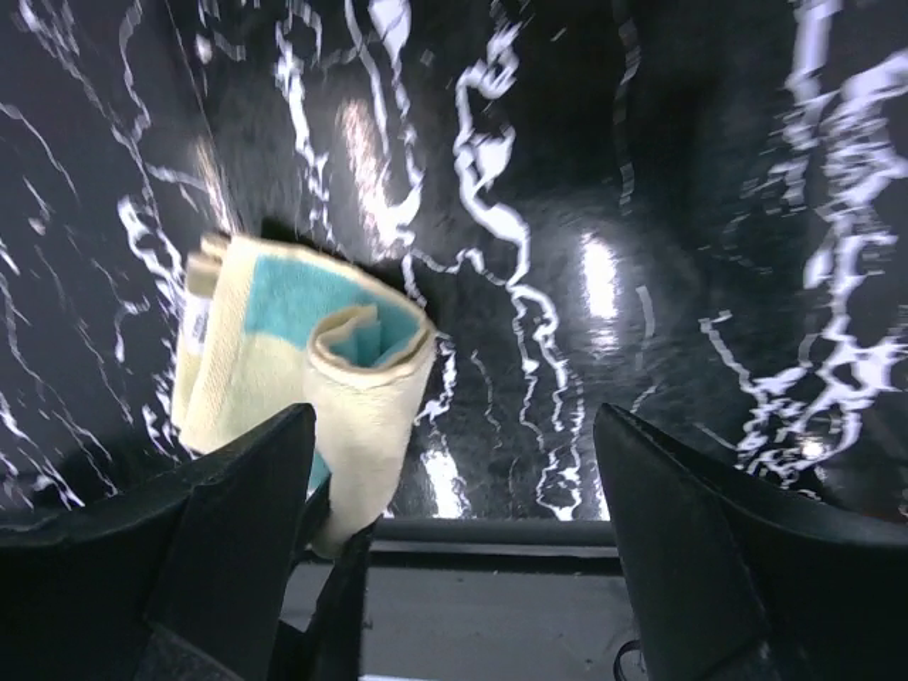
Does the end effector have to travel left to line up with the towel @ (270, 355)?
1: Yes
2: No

1

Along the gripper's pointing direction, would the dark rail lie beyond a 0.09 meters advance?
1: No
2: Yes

1

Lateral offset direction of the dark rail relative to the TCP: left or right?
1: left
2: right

2

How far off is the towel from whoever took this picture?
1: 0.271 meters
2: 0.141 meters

1

